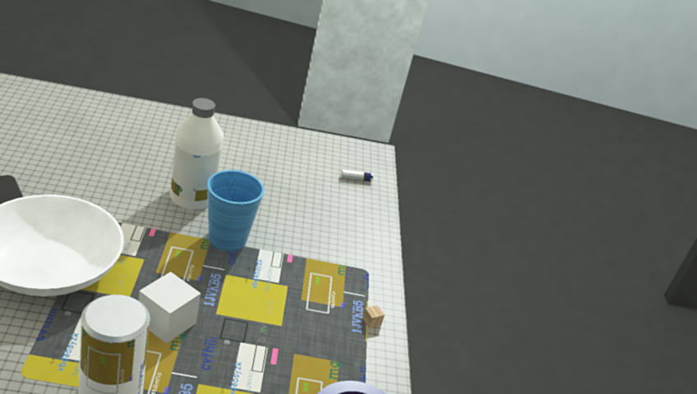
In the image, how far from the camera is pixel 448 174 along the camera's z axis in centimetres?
298.4

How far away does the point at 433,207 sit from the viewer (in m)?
2.80

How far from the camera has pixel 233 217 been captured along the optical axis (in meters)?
1.08

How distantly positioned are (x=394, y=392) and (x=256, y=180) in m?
0.34

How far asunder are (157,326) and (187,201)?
0.25m

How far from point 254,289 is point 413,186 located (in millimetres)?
1834

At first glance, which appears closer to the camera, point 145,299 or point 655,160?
point 145,299

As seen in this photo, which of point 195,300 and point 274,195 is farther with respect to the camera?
point 274,195

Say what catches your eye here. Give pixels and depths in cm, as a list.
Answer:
- battery (357, 176): 132.2 cm
- cube (373, 316): 105.6 cm

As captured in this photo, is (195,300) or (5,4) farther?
(5,4)

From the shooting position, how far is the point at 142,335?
82.2 centimetres

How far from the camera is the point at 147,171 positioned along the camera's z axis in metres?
1.23

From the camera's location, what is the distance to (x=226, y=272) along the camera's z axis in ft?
3.59

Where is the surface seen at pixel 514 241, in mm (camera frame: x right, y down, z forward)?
(545, 147, 2733)

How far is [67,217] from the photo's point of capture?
108.1cm

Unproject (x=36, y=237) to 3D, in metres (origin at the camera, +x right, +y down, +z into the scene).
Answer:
(-0.397, 0.052, 1.062)

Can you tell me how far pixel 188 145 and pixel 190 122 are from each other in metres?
0.03

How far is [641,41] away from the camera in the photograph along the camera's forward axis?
355.3 cm
